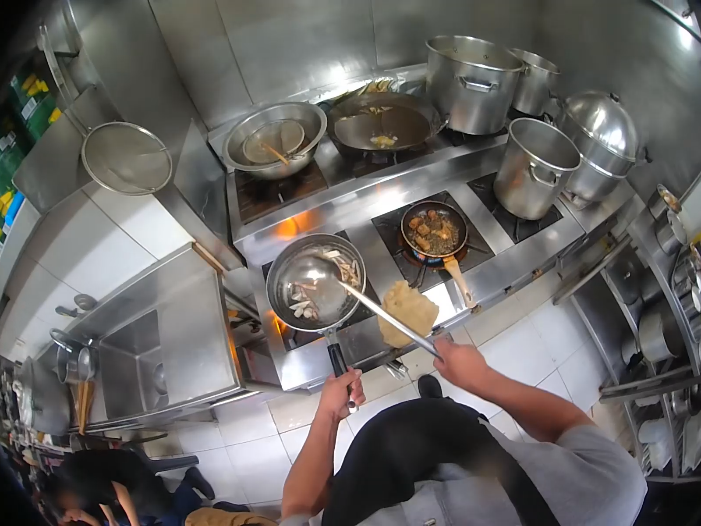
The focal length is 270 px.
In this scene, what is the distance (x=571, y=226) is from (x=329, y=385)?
46.85 inches

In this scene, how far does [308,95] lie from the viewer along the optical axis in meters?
0.916

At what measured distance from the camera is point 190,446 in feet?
4.095

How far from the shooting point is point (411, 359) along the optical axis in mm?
1402

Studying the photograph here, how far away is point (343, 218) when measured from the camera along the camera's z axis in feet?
3.300

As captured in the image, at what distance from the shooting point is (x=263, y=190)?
3.031 ft

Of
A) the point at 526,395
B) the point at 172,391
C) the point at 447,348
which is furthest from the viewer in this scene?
the point at 172,391

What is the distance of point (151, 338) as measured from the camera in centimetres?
123.8

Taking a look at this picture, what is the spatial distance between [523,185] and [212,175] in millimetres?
1068

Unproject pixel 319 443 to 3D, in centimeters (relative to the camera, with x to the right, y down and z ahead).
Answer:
(-6.5, 34.2, 42.8)

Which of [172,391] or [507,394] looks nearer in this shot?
[507,394]

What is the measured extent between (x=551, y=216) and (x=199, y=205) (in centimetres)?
117.2

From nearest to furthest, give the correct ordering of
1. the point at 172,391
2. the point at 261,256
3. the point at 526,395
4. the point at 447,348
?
the point at 526,395
the point at 447,348
the point at 172,391
the point at 261,256

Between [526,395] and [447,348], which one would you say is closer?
[526,395]

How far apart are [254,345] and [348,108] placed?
4.045 ft

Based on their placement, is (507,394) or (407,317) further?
(407,317)

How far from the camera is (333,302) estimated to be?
0.762 m

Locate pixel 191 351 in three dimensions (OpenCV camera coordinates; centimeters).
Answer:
(-48.7, 26.7, 68.5)

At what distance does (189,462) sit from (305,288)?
1.615 meters

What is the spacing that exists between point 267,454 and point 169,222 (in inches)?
53.49

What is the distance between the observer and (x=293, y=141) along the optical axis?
833 mm

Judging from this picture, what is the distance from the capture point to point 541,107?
0.870 meters

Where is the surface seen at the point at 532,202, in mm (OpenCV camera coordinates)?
(611, -204, 743)
